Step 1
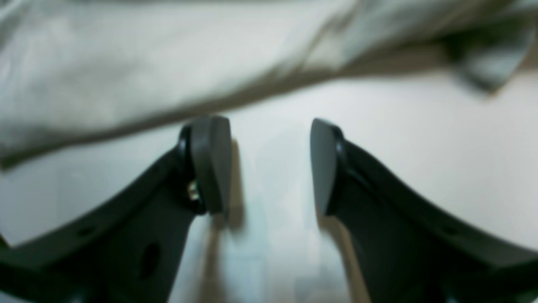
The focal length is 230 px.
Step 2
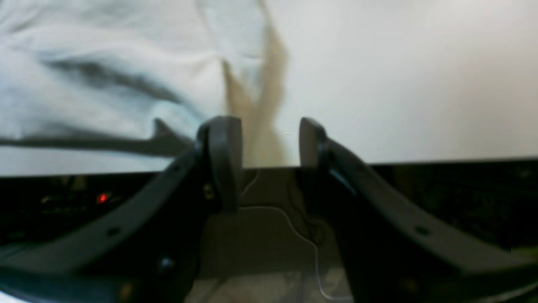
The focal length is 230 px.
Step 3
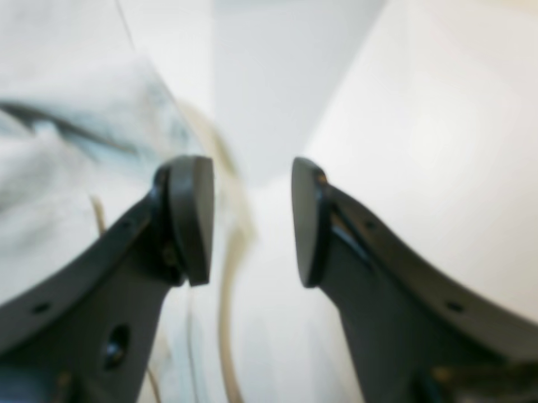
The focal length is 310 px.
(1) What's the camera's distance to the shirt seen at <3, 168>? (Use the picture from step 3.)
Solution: roughly 19.2 centimetres
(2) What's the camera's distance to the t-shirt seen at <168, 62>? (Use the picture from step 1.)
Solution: roughly 12.0 centimetres
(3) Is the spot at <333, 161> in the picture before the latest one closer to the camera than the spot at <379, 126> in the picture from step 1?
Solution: yes
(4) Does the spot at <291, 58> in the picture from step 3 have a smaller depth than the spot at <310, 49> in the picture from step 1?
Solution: no
